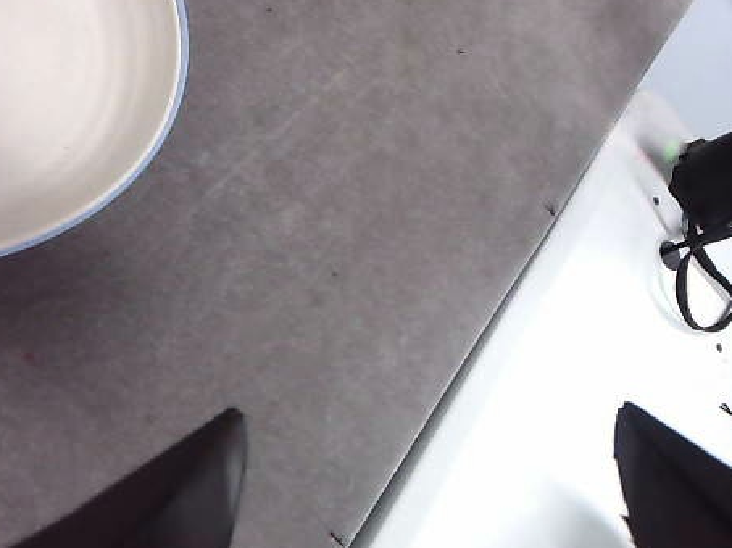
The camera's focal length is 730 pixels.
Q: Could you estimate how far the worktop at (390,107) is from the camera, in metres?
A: About 0.381m from the camera.
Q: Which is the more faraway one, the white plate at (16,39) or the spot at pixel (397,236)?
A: Probably the spot at pixel (397,236).
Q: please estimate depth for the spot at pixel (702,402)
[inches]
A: About 17.9in.
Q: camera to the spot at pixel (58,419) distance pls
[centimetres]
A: Close to 27.5cm.
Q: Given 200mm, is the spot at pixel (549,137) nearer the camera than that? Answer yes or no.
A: no
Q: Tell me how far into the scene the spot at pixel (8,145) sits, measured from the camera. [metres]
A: Its depth is about 0.273m.
